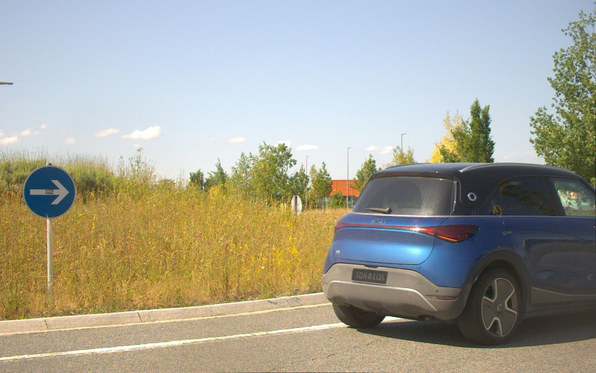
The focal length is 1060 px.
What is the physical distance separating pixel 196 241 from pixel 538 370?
27.5 feet

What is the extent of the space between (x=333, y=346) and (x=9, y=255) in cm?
581

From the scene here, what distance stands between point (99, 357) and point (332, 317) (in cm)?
232

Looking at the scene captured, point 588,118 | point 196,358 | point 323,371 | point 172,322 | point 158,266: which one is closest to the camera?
point 323,371

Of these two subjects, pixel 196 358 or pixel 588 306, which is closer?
pixel 196 358

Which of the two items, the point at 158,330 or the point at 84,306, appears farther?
the point at 84,306

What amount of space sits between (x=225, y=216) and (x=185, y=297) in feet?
19.9

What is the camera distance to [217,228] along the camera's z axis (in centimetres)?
1623

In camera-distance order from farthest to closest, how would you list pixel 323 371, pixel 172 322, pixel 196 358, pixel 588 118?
pixel 588 118
pixel 172 322
pixel 196 358
pixel 323 371

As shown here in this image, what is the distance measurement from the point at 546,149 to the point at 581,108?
107 inches

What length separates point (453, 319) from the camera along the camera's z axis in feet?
29.2

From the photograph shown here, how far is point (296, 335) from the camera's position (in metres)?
10.1

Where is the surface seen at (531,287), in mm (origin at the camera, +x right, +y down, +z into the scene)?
(2097, 920, 9468)

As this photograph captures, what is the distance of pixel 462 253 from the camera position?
891 centimetres

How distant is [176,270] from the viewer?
47.1ft

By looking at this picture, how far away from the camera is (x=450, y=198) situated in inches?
365

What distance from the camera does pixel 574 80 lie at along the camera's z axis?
51799 mm

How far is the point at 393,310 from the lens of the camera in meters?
8.96

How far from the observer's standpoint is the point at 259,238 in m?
16.4

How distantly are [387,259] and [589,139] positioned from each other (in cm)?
4307

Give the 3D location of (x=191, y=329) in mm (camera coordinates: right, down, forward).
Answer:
(-1026, 1434, 10461)

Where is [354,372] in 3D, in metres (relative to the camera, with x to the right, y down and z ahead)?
(0.45, 1.46, 8.28)

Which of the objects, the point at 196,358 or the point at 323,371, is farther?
the point at 196,358
